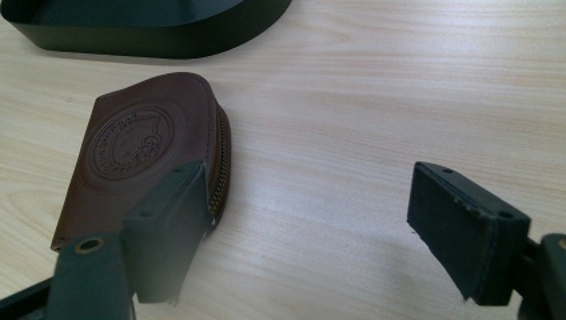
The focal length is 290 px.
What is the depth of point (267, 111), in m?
0.183
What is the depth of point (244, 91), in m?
0.196
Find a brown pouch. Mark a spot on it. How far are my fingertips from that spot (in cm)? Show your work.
Where the fingertips would meet: pixel (305, 182), depth ≈ 11.2 cm
Brown pouch: pixel (158, 130), depth ≈ 15.7 cm
Forward = object depth − fingertip depth = 15.7 − 11.2 = 4.5 cm
Right of the fingertips ≈ -7.6 cm
Down from the fingertips ≈ -2.5 cm
Distance = √(forward² + right² + down²) = √(4.5² + (-7.6)² + (-2.5)²) = 9.2 cm
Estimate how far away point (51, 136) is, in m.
0.213
